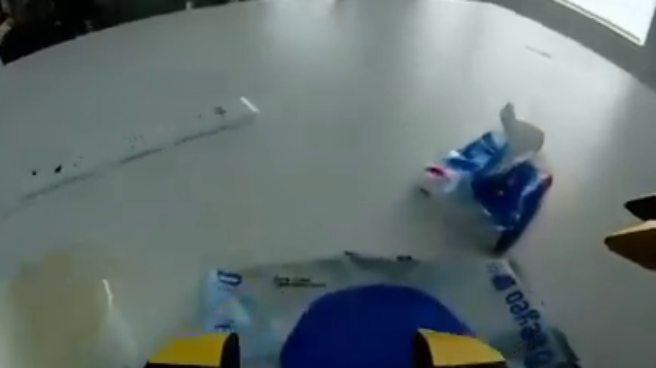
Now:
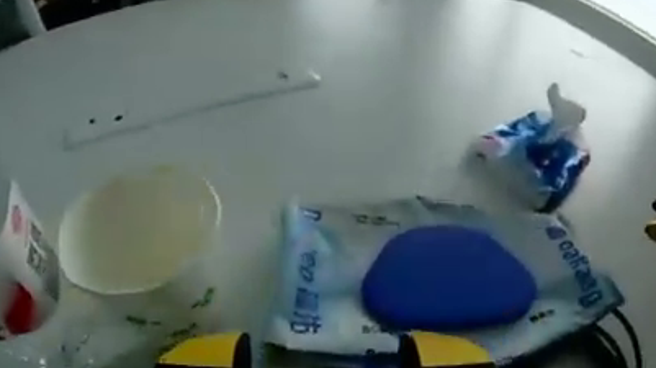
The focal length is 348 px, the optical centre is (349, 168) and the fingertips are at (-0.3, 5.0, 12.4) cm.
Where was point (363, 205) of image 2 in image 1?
[286, 266]
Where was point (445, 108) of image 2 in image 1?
[397, 132]
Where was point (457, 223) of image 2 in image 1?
[389, 281]
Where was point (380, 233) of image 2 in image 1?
[302, 296]
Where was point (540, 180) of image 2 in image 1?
[490, 219]
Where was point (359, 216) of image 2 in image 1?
[280, 279]
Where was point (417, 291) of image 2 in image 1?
[339, 361]
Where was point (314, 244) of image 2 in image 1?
[231, 313]
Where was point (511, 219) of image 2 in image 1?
[454, 268]
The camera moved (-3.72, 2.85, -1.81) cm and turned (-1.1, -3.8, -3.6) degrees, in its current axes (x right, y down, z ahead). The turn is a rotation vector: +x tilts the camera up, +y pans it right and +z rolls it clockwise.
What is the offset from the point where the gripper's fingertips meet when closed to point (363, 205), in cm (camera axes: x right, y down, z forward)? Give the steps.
Same point in image 1: (286, 266)
Lens distortion: small
Without the rotation = (286, 266) rotated by (1.1, 3.8, 3.6) degrees = (304, 255)
Shift in x = 304 − 363 = -59 px
Pixels from centre = 304 − 349 = -45 px
Depth = (focal length × move right − pixels from centre × move ahead) / shift = (348 × (-3.72) − (-45) × (-1.81)) / (-59) = (-1294.56 − 81.45) / (-59) = -1376.01 / (-59) = 23.3 cm
Right of the camera = (x − centre x) × depth / focal length = (363 − 349) × 23.3 / 348 = 0.9 cm
Down from the camera = (y − centre y) × depth / focal length = (205 − 168) × 23.3 / 348 = 2.5 cm
From the fingertips = (right, down, depth) − fingertips = (0.9, 2.5, 23.3) − (-0.3, 5.0, 12.4) = (1.2, -2.5, 10.9) cm
Would closing now pinch that exact spot? no
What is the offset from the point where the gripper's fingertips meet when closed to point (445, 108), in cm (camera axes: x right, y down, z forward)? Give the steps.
Same point in image 1: (397, 132)
Lens distortion: too large to triangulate
Depth by eye ≈ 34.6 cm
Right of the camera ≈ 10.0 cm
Down from the camera ≈ -6.1 cm
From the fingertips = (right, down, depth) − fingertips = (10.0, -6.1, 34.6) − (-0.3, 5.0, 12.4) = (10.3, -11.1, 22.2) cm
Would closing now pinch that exact spot? no
